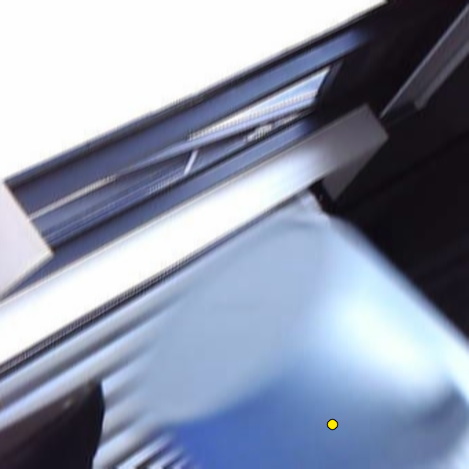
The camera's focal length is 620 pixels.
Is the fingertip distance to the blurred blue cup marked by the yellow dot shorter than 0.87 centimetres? no
